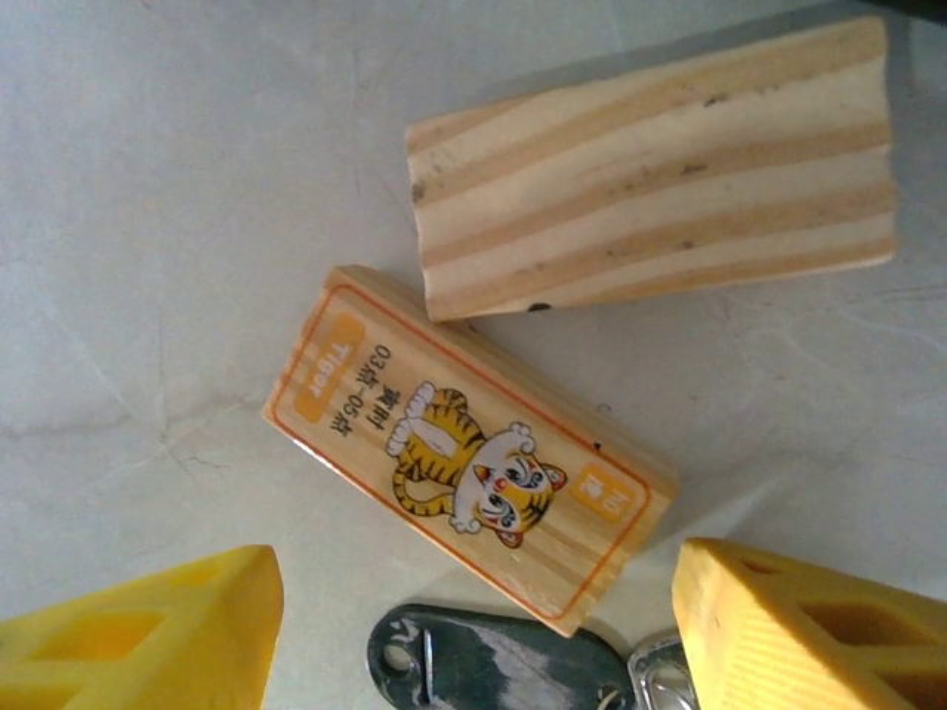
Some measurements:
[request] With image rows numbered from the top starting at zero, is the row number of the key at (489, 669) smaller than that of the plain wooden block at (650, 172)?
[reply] No.
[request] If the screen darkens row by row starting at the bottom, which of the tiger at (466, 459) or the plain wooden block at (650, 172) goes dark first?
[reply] The tiger.
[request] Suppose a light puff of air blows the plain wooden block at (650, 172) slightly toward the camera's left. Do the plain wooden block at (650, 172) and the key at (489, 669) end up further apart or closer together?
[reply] Closer together.
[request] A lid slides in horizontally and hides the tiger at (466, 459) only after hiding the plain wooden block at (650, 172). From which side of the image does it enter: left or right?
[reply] Right.
